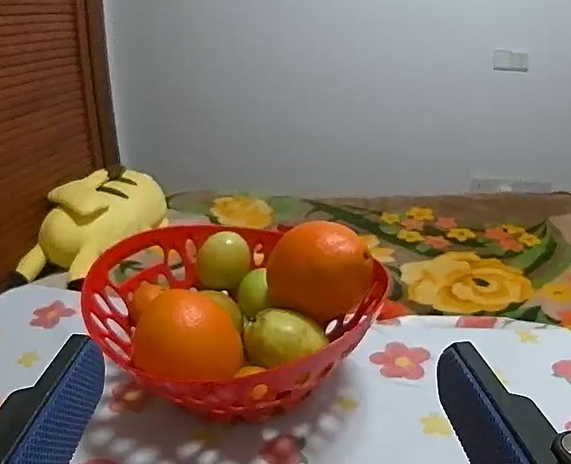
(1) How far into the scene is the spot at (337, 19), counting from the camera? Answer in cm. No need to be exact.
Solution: 197 centimeters
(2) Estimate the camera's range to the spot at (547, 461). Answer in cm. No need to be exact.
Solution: 7 centimeters
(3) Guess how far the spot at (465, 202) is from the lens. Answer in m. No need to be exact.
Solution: 1.45 meters
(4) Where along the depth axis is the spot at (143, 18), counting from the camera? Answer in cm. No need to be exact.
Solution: 213 centimeters
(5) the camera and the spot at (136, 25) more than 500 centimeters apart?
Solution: No
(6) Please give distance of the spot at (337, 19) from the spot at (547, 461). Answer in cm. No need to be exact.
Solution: 215 centimeters
